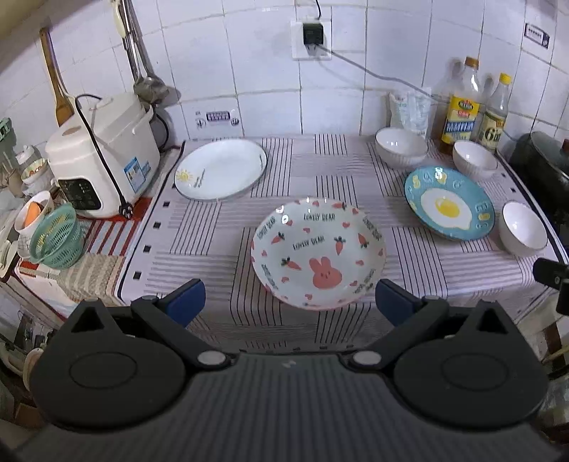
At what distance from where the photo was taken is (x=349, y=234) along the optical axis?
1.352 ft

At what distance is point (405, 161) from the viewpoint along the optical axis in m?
0.499

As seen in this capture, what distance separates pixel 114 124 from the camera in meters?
0.385

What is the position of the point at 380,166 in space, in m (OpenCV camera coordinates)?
(0.200, -0.136, 0.541)

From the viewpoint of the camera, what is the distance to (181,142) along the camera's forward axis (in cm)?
65.1

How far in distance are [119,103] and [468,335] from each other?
24.55 inches

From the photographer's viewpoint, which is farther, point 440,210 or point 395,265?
point 440,210

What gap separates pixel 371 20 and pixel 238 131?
427 mm

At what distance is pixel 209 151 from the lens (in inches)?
22.71

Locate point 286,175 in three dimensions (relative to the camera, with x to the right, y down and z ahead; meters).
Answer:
(-0.003, -0.109, 0.533)

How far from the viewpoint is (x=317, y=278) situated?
0.371 m

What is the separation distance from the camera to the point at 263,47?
47.9 centimetres

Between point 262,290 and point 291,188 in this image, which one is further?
point 291,188

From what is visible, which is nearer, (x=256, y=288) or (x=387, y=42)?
(x=256, y=288)

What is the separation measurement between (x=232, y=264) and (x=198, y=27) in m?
0.509

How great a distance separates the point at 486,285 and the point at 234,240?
0.434 metres

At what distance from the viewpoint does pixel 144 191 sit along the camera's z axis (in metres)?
0.533

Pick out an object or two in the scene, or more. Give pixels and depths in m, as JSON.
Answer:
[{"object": "rice cooker", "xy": [106, 154], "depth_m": 0.383}, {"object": "table", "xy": [199, 227], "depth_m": 0.452}, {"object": "bunny plate", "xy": [318, 254], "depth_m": 0.397}, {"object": "white plate", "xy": [221, 168], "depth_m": 0.556}]
